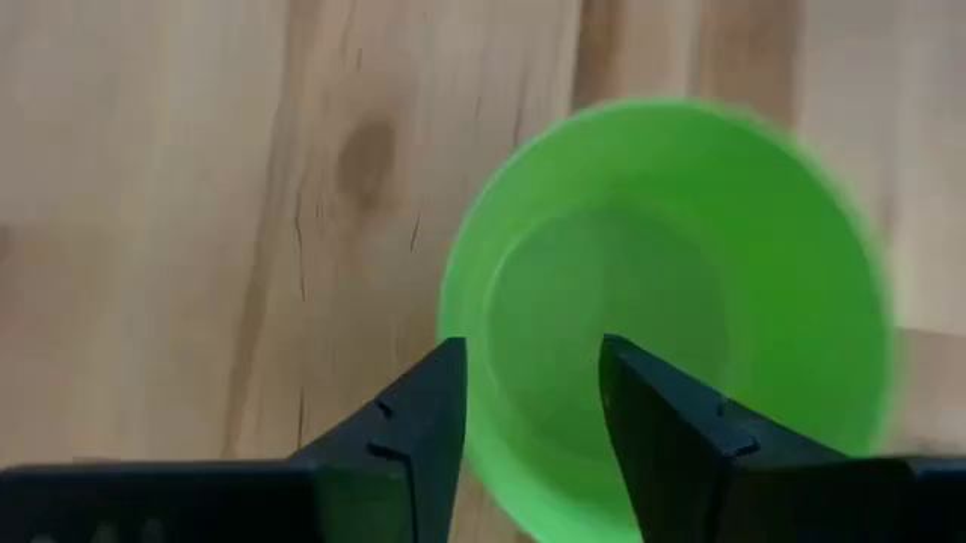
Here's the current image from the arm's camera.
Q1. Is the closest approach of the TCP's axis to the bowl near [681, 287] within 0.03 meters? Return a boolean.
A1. False

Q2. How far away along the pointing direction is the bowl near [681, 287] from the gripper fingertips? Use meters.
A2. Around 0.056 meters to go.

